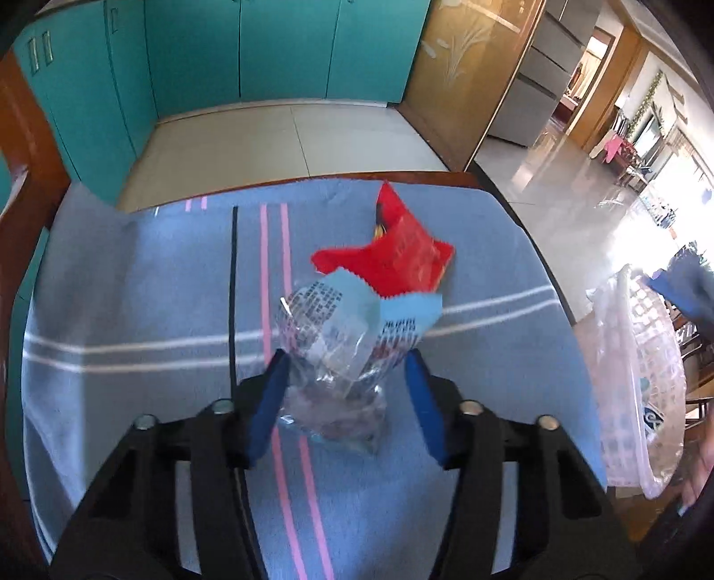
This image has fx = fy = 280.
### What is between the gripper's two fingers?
A crumpled, mostly clear plastic wrapper with light blue parts is between the gripper's fingers.

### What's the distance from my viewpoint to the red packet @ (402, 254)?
0.135 metres

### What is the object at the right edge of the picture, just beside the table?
It is a white plastic basket with holes in its sides.

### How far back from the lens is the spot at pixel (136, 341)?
0.129 metres

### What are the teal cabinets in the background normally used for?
They are normally used for storing household items.

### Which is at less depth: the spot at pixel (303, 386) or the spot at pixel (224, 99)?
the spot at pixel (303, 386)

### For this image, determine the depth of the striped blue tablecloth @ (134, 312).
0.137 metres

